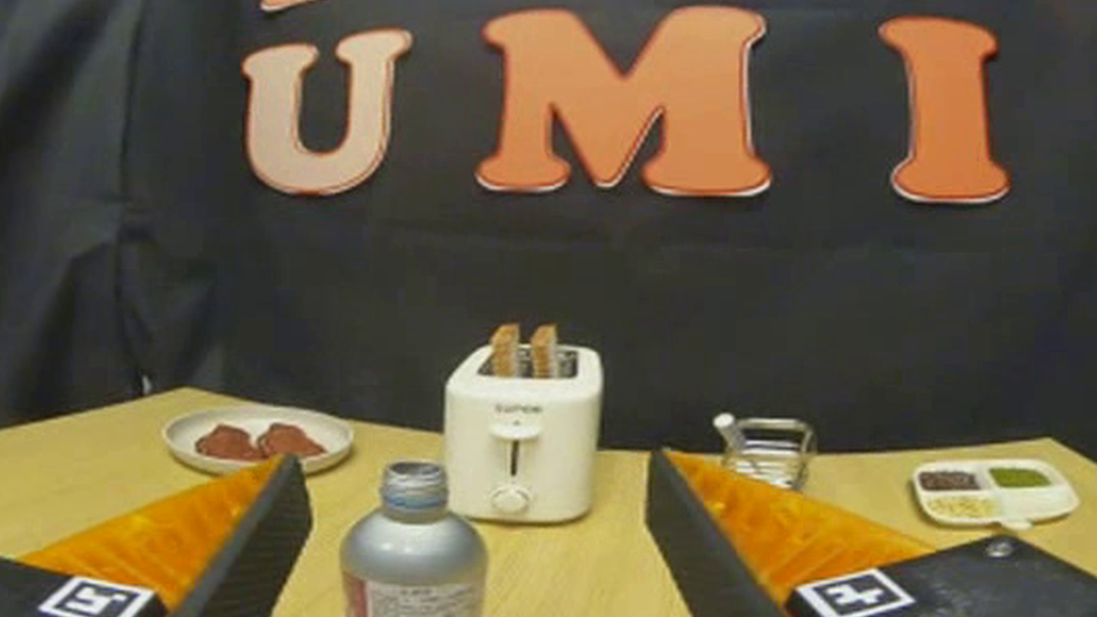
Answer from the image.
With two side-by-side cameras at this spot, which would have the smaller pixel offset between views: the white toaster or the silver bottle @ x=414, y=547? The white toaster
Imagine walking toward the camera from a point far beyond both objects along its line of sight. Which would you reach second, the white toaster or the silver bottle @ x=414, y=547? The silver bottle
